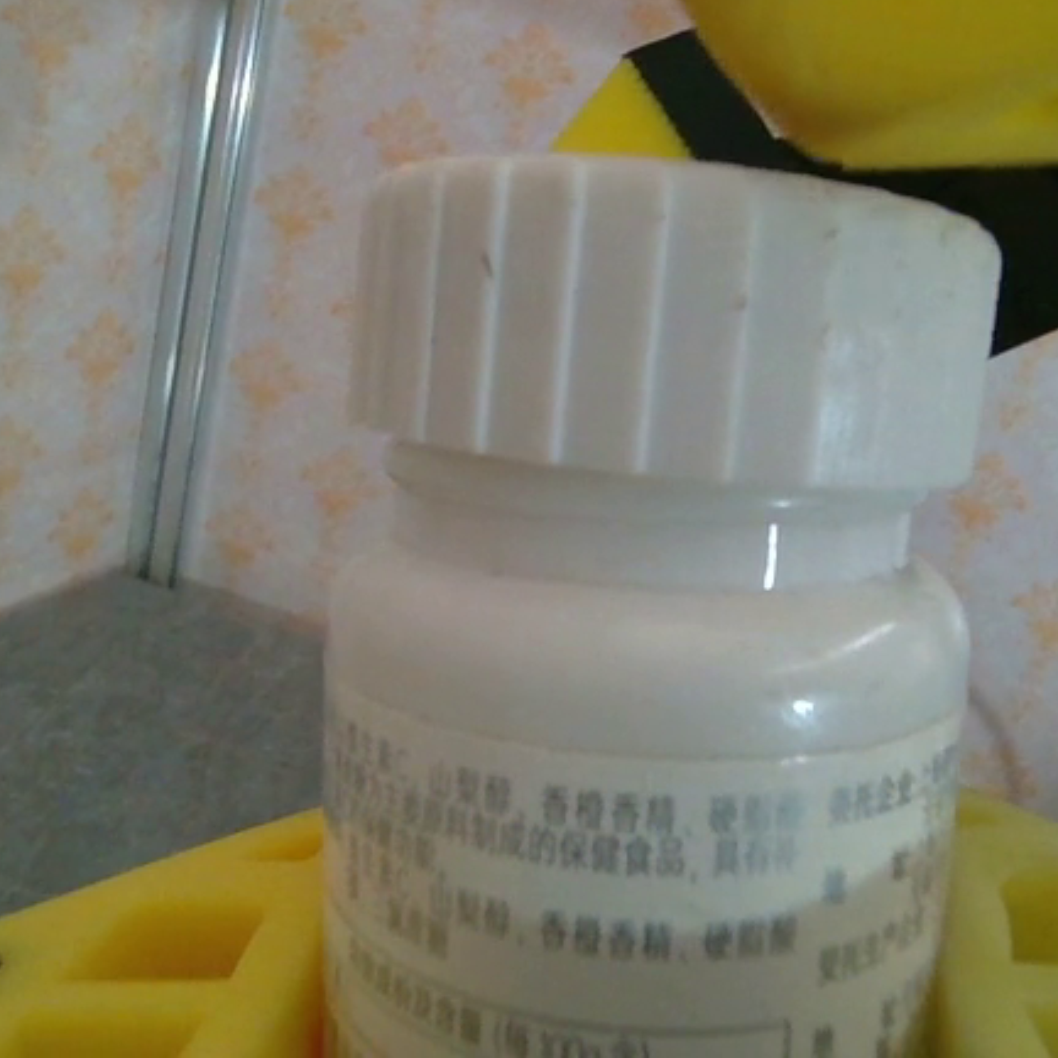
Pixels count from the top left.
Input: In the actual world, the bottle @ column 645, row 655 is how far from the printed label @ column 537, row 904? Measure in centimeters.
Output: 1.4 cm
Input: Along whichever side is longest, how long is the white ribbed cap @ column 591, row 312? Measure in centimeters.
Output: 3.7 cm
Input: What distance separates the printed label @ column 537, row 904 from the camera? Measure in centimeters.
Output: 4.8 cm
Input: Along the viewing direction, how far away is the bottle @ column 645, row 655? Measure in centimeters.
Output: 4.7 cm
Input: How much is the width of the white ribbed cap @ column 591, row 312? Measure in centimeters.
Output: 1.5 cm
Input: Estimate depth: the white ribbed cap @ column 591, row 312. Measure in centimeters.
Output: 4.6 cm
